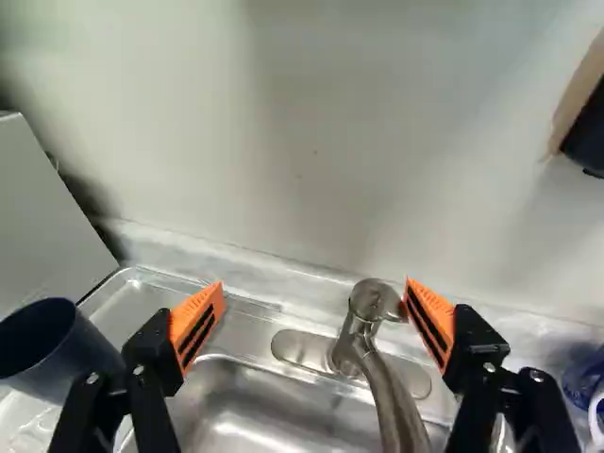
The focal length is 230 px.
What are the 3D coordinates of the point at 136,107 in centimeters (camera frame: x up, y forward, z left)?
(17.6, 30.3, 23.8)

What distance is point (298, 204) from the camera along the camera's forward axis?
33.6 centimetres

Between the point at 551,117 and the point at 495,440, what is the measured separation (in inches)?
16.34

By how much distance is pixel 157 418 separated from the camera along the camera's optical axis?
0.085 m

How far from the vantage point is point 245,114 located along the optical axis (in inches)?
10.78

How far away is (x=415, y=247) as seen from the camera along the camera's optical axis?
33.3cm

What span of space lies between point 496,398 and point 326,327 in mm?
345

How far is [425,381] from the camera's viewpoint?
0.353 metres

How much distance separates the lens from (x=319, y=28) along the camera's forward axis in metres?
0.208

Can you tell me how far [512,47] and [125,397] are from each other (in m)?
0.357

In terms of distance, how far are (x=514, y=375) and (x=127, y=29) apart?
45.1cm

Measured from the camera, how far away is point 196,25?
0.229 meters

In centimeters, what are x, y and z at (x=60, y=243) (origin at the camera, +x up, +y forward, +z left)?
(-1.1, 35.0, 39.9)

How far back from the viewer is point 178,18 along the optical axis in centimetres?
22.8

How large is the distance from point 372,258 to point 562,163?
241mm

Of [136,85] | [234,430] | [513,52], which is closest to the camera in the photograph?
[513,52]

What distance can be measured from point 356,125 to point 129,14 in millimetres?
278

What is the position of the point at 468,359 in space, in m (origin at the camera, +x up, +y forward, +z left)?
(-0.060, 0.108, -0.077)

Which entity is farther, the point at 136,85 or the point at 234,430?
the point at 234,430

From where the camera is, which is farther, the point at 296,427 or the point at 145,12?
the point at 296,427

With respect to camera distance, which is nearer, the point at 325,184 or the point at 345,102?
the point at 345,102

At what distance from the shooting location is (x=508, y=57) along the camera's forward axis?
0.188 m

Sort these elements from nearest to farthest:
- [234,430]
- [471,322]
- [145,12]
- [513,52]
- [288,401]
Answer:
[471,322], [513,52], [145,12], [288,401], [234,430]
